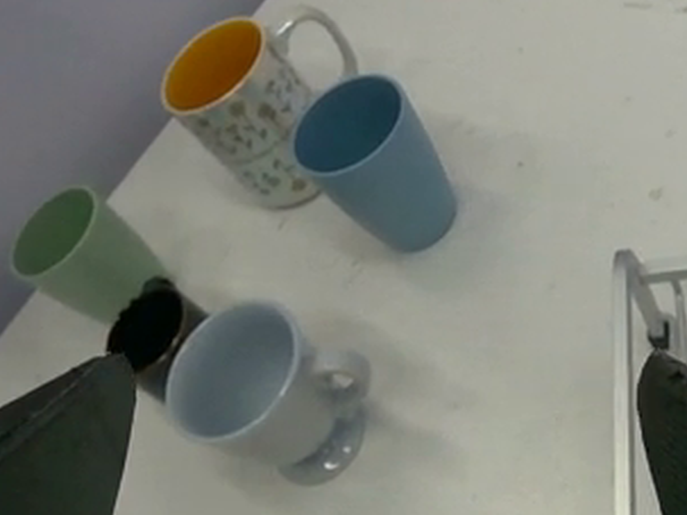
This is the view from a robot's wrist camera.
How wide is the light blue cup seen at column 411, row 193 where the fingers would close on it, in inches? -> Something like 2.7in.
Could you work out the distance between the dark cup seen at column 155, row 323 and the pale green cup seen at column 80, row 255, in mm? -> Roughly 79mm.
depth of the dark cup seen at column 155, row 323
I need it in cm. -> About 56.4cm from the camera.
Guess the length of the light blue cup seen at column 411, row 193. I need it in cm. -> Looks like 11.7cm.
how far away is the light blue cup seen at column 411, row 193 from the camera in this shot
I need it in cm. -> Roughly 54.4cm from the viewpoint.
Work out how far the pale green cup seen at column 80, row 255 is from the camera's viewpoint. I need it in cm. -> The depth is 59.5cm.
